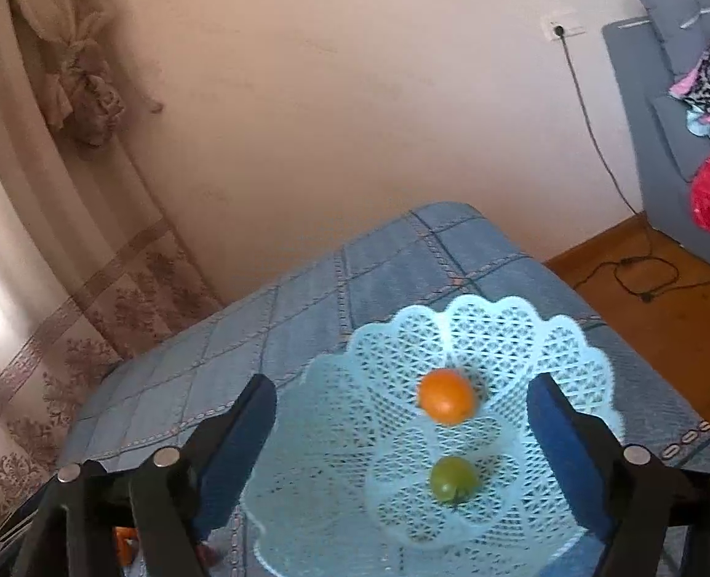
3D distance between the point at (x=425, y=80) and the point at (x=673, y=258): 114 centimeters.
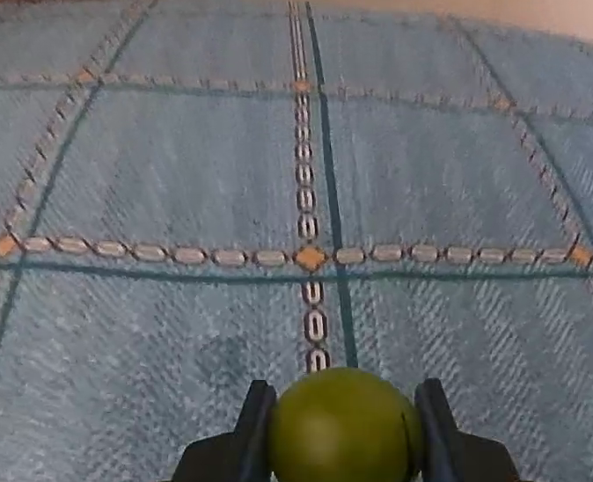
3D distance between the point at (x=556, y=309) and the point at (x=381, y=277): 8 centimeters.
